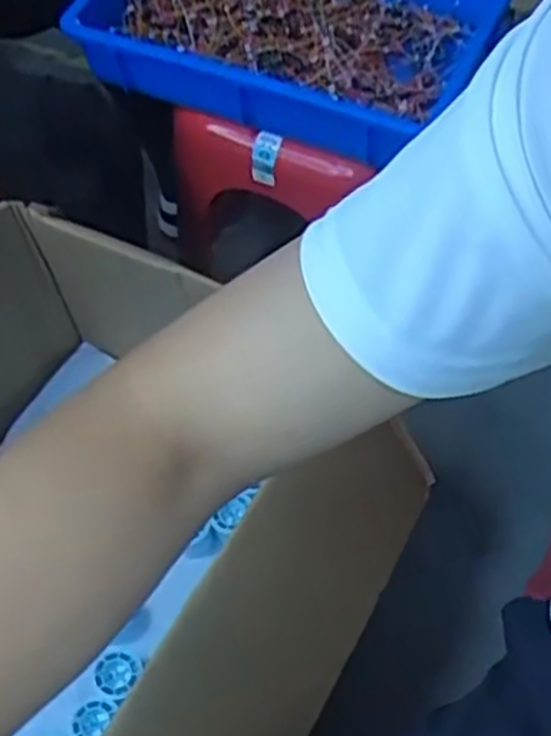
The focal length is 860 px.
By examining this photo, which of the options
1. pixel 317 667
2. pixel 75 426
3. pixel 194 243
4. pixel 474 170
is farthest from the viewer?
pixel 194 243

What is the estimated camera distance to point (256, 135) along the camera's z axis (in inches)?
40.32

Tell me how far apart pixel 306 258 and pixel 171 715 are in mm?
516

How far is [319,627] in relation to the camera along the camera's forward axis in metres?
0.805

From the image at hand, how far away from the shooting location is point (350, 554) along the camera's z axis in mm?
829

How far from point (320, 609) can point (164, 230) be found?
986 millimetres

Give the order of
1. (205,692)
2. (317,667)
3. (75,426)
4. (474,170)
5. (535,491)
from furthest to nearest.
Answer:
(535,491) → (317,667) → (205,692) → (75,426) → (474,170)

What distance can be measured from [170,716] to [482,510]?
59.1cm

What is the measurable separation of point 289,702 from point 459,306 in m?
0.590

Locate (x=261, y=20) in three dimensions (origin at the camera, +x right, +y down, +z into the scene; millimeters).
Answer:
(-14, -403, 1083)

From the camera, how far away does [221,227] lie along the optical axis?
1.501 meters

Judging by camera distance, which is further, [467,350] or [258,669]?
[258,669]

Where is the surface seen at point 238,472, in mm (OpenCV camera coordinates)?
(-15, 44, 355)

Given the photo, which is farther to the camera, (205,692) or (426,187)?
(205,692)

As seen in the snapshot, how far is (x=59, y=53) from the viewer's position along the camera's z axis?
6.411 ft

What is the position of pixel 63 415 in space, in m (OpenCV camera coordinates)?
(-0.085, 0.020, 0.356)

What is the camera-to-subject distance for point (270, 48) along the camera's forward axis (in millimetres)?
1068

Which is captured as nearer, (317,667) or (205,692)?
(205,692)

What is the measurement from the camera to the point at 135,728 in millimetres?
684

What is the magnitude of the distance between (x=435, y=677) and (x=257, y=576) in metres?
0.514

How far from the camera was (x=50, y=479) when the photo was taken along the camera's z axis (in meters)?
0.337

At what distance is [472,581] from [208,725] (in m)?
0.551

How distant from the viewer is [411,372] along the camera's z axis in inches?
12.28
